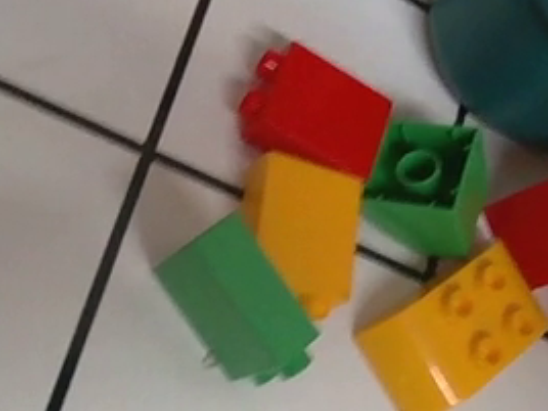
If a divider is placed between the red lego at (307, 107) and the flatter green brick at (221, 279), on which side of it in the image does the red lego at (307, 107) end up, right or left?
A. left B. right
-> B
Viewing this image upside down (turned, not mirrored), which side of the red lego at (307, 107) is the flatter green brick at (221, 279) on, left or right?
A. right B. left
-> A
